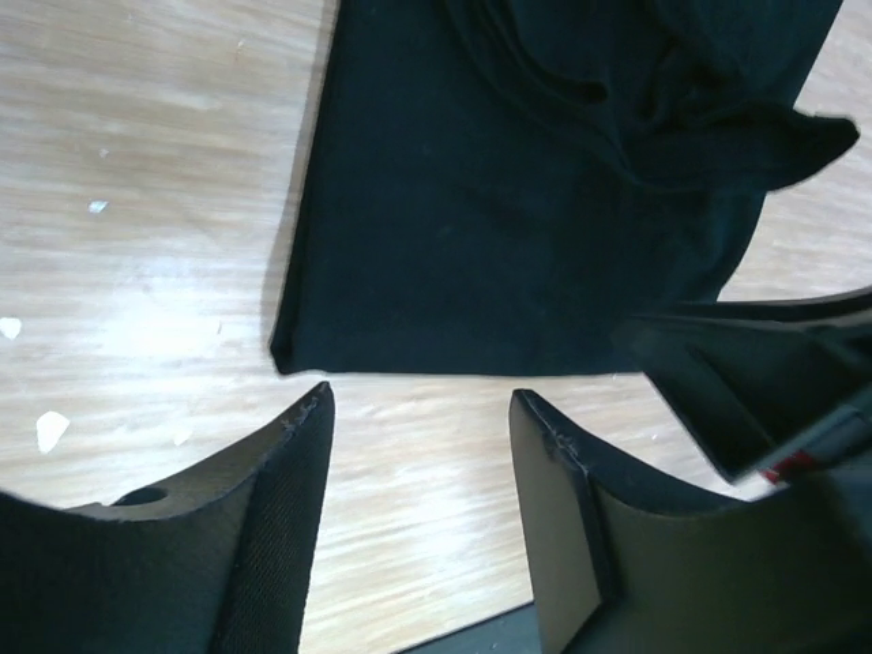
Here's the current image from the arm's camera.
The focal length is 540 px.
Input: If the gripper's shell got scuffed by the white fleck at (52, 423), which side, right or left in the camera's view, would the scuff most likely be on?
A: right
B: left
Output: B: left
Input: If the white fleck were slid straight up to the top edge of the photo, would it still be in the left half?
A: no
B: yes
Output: B: yes
